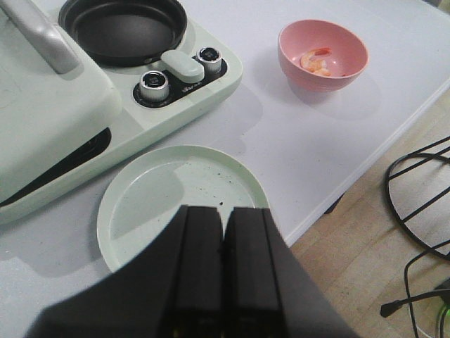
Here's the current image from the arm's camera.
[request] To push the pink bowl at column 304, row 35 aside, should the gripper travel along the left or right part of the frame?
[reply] right
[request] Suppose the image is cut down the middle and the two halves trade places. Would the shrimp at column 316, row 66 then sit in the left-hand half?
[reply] yes
